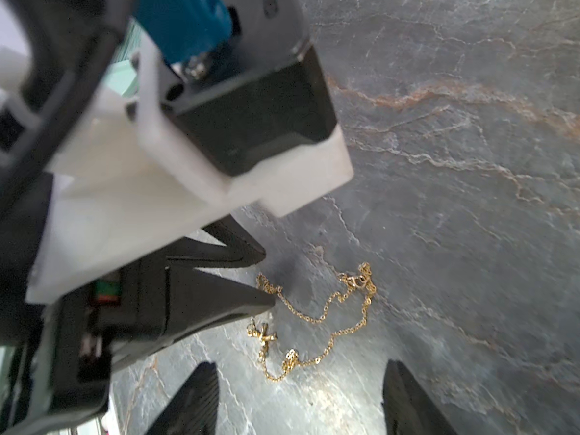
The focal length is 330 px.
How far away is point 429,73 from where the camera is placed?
0.589ft

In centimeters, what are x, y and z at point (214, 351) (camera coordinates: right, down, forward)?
(-4.5, 7.4, 20.3)

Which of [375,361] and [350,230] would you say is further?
[350,230]

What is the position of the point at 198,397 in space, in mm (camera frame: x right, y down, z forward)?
(-22, 40, 82)

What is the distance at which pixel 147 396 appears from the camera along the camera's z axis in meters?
0.220

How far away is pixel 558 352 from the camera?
0.124 m

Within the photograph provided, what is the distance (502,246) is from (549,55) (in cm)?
9.0

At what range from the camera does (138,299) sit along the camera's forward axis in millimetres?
110

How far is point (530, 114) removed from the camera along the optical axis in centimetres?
14.8

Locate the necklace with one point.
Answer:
[356,284]

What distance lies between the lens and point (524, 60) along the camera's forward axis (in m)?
0.156

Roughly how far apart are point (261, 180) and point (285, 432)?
143 millimetres

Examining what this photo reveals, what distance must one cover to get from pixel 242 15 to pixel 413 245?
0.430 feet

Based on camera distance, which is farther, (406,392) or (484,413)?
(484,413)

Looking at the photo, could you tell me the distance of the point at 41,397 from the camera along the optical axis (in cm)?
8.7

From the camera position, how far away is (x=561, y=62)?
14.7 cm

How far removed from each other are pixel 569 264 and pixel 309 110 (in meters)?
0.131

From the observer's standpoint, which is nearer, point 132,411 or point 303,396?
point 303,396
